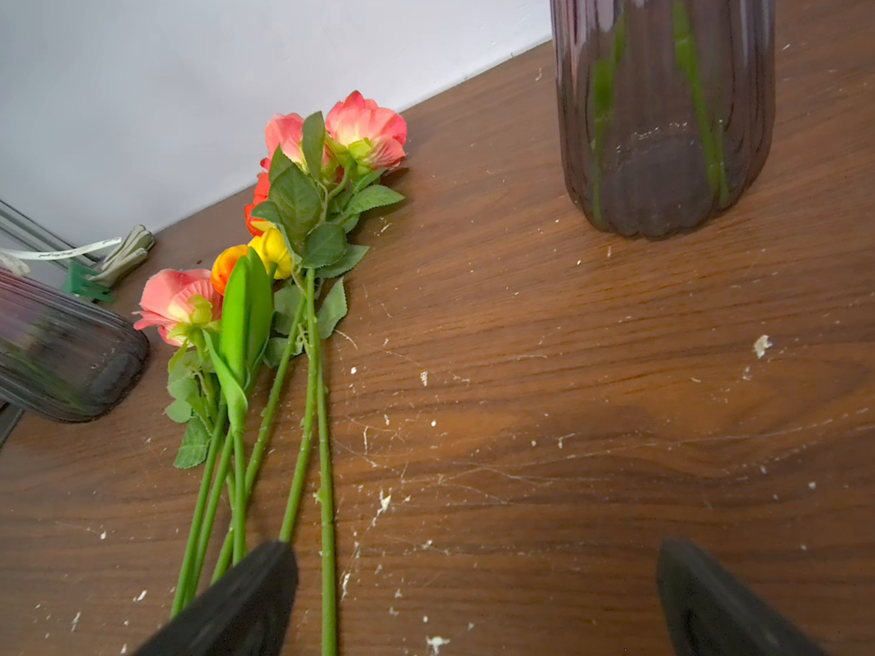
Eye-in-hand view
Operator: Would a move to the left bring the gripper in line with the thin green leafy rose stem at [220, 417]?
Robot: yes
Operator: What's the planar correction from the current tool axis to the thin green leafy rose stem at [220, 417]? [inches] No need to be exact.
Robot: left: 7, down: 3
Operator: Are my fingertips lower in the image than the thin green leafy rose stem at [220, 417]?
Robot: yes
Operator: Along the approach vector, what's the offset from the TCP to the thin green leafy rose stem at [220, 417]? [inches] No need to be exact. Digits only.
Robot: 6
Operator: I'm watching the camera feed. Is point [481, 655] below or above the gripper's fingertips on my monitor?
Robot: below
